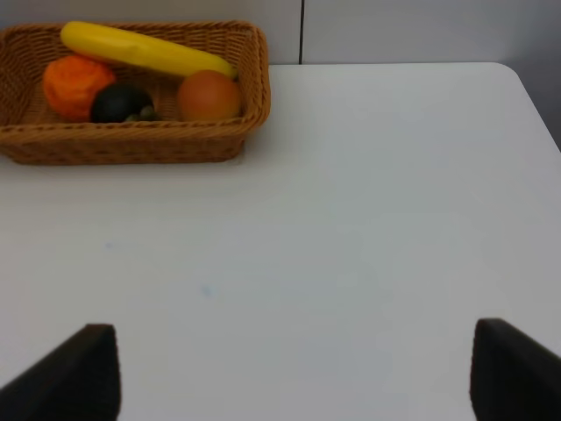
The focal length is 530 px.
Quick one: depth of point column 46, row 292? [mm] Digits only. 440
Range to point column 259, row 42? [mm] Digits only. 575
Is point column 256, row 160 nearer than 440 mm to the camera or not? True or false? false
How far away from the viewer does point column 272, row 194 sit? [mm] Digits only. 518
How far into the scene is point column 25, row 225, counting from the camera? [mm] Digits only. 488
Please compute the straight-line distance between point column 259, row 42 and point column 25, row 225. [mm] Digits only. 301
